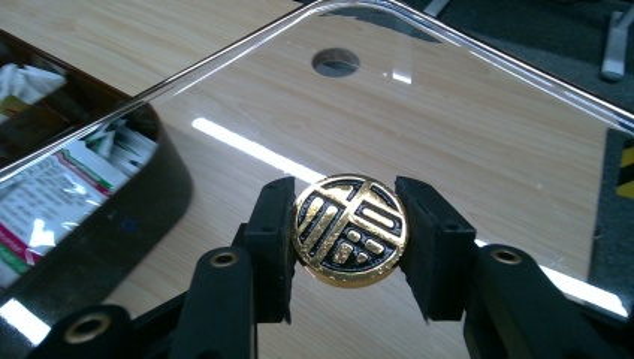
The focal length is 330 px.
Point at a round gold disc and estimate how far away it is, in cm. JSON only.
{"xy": [349, 228], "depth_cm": 8.9}
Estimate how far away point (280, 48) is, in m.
0.356
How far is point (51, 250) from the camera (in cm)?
16.0
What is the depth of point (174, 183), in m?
0.221
